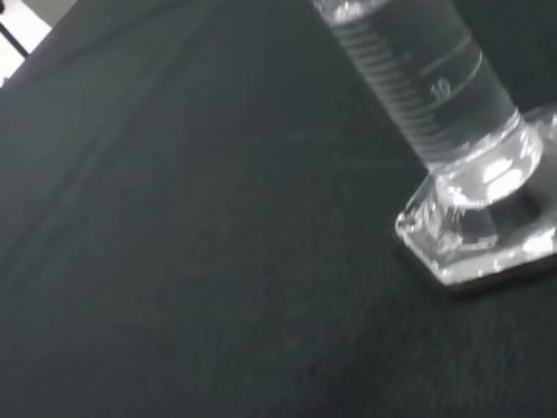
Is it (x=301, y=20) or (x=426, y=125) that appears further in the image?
(x=301, y=20)

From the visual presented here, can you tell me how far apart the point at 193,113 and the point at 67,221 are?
0.254 feet

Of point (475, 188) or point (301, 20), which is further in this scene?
point (301, 20)

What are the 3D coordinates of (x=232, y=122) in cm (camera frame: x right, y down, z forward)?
(-2.0, -3.7, 40.3)

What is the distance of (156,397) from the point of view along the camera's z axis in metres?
0.282

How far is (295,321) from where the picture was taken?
26.8cm

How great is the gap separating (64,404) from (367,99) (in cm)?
15.1

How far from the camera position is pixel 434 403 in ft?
0.705

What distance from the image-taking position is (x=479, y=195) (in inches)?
9.37

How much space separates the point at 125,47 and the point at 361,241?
361 mm

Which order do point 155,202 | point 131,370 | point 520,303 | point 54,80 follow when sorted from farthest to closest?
point 54,80 → point 155,202 → point 131,370 → point 520,303

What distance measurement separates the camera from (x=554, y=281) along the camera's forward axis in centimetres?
22.1

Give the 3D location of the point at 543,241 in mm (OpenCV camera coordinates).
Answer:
(63, 8, 228)

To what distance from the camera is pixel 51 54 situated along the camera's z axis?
0.708 m

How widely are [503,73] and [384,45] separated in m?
0.097

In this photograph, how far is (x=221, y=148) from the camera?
15.35 inches

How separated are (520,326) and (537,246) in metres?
0.022

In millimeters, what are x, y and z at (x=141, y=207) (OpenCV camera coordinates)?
(-58, -1, 394)

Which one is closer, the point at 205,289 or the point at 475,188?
the point at 475,188

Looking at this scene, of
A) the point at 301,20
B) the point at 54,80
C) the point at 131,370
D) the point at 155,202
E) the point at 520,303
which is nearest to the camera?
the point at 520,303

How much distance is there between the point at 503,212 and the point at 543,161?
17 millimetres

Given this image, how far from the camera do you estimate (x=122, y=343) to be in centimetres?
31.9

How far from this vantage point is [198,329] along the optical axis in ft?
0.971
